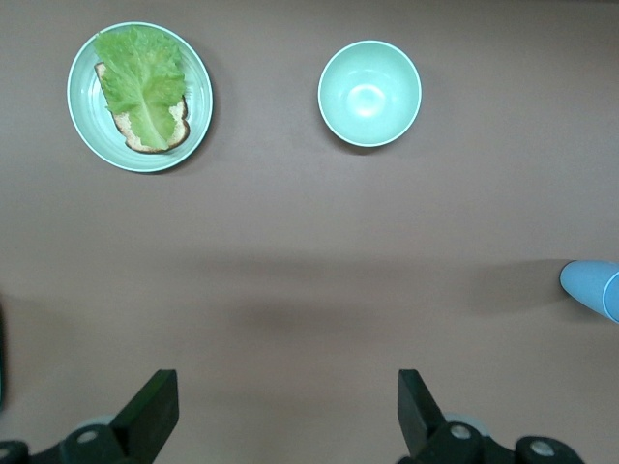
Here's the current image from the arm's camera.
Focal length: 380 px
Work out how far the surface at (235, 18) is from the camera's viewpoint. approximately 52.3 cm
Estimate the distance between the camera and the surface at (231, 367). approximately 59.3 cm
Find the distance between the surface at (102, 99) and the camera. approximately 52.3 cm
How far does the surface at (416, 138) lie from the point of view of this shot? approximately 54.7 cm
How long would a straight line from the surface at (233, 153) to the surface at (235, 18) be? approximately 18.6 cm
